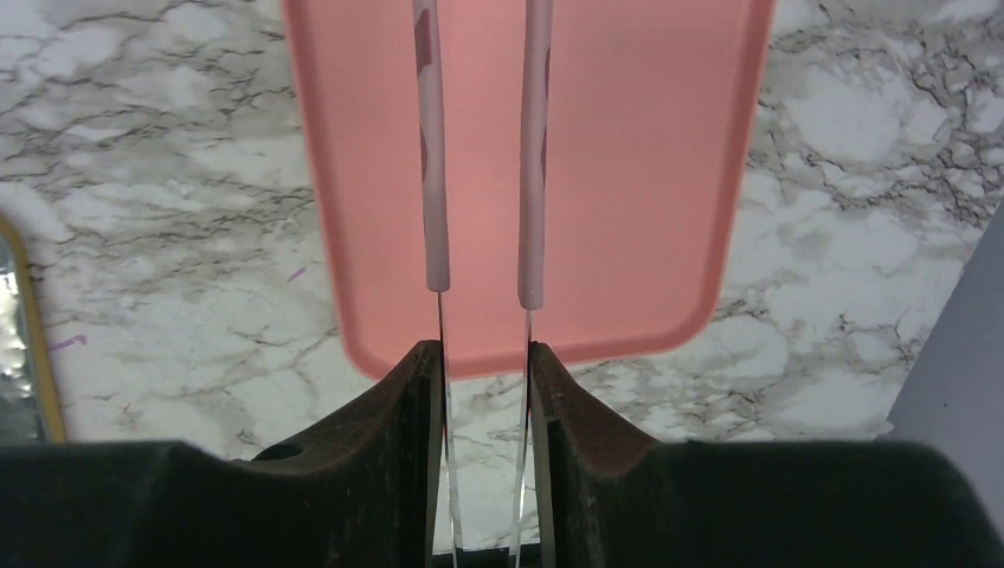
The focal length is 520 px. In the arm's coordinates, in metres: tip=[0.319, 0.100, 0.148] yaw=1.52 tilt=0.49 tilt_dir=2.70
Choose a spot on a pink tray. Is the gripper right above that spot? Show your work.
Pink tray: at (657, 59)
Going straight down, the gripper lands at: (446, 224)
Offset right in the picture ~ 0.108 m
Offset up in the picture ~ 0.076 m
Picture right, in the arm's axes = (cos(yaw), sin(yaw)) = (cos(1.52), sin(1.52)) = (0.051, 0.999)
Picture up, in the arm's axes = (-sin(yaw), cos(yaw)) = (-0.999, 0.051)
Move = offset right * picture right + offset up * picture up = 0.108 * (0.051, 0.999) + 0.076 * (-0.999, 0.051) = (-0.070, 0.112) m
Target = tip + move = (0.319, 0.100) + (-0.070, 0.112) = (0.249, 0.212) m
Length of the move = sqrt((-0.070)**2 + 0.112**2) = 0.132 m
Lined up (within 0.02 m)? 0.132 >= 0.02, so no
